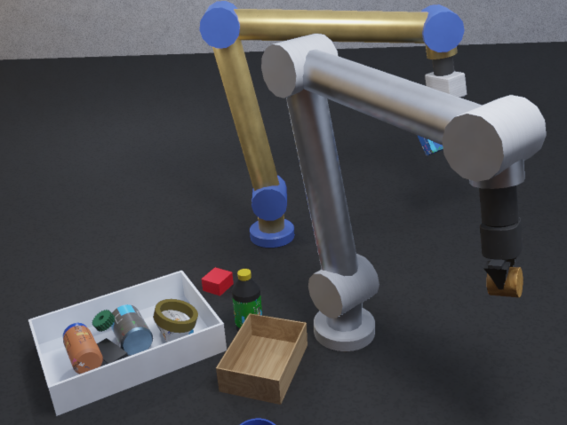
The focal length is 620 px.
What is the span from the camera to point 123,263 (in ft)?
5.82

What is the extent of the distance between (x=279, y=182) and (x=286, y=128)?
3.178 feet

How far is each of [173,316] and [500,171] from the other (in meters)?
0.81

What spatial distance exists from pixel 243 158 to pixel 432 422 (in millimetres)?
1448

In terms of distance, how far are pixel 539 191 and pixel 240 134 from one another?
1.02 meters

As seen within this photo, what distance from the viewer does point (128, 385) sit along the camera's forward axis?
4.308 ft

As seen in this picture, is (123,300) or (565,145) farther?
(565,145)

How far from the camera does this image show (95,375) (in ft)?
4.14

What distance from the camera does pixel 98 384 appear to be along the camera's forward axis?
127.5 centimetres

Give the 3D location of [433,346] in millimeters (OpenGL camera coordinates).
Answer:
(329, -295, -1389)

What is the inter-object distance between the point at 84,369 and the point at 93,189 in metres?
1.09

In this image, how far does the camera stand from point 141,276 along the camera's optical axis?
5.595 feet

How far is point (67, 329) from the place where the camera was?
53.44 inches

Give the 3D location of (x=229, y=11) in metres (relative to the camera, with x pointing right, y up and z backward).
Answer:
(-0.131, 0.490, -1.507)

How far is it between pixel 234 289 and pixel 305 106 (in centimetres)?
46.1

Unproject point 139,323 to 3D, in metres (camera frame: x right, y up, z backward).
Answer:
(-0.323, -0.250, -1.395)

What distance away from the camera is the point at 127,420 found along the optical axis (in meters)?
1.24

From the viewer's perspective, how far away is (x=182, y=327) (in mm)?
1365

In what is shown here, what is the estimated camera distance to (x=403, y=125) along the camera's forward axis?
105.1cm
